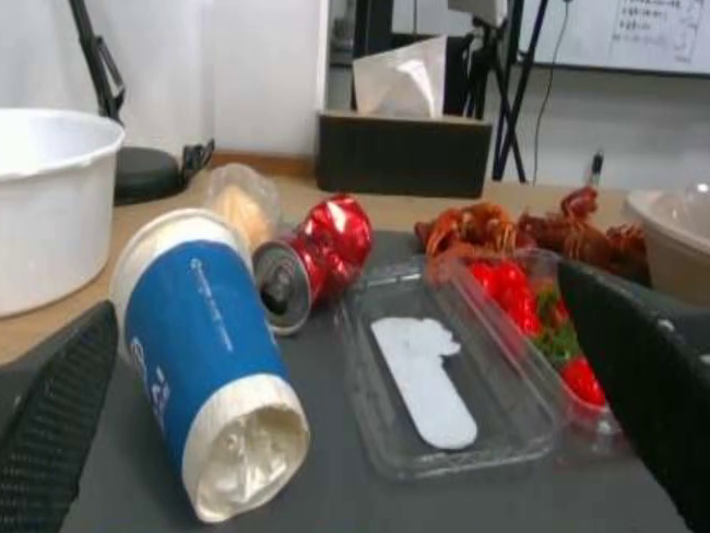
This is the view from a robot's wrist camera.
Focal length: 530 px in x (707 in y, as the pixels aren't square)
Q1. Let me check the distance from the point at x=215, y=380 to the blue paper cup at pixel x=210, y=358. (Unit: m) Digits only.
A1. 0.010

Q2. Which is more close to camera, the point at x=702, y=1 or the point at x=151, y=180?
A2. point at x=151, y=180

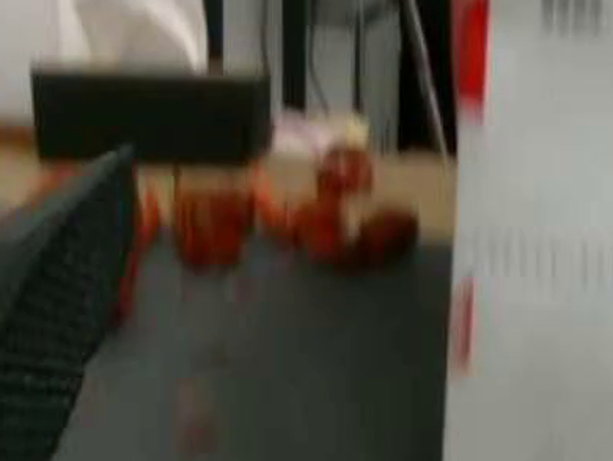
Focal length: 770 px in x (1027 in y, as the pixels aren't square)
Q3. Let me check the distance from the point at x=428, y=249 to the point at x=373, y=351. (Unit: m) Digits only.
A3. 0.150

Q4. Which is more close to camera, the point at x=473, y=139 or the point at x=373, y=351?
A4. point at x=473, y=139

